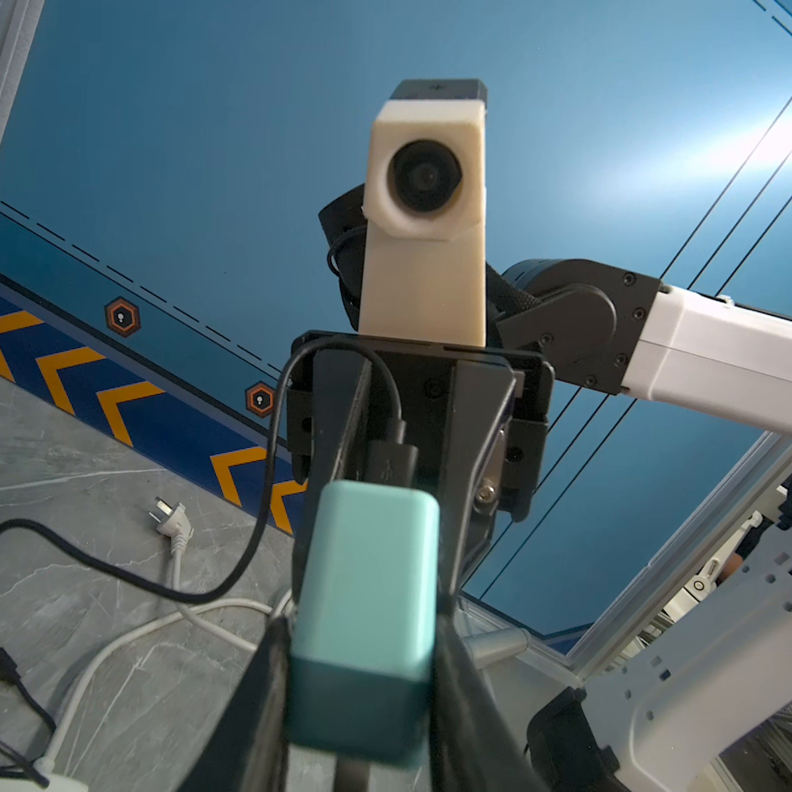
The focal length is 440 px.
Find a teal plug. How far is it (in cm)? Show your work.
Pixel: (369, 587)
Endpoints: (297, 616), (434, 628)
Size in pixels = √((434 − 297)² + (628 − 616)²) = 138 px
True size ≈ 2.7 cm
Distance = focal length × true size ÷ size in pixels = 440 × 2.7 ÷ 138 = 8.6 cm
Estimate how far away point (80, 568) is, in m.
0.37
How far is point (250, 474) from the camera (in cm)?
61.9
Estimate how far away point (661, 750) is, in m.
0.30
